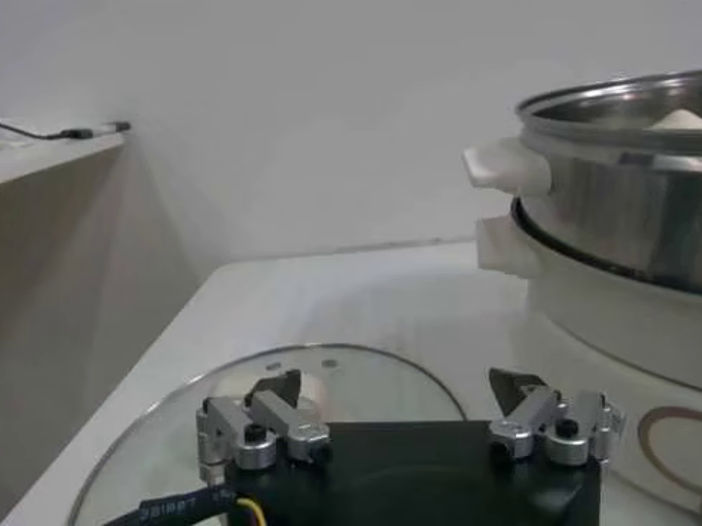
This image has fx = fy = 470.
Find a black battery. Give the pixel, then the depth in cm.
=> I can't answer that: there isn't a black battery in the photo.
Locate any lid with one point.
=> (x=153, y=455)
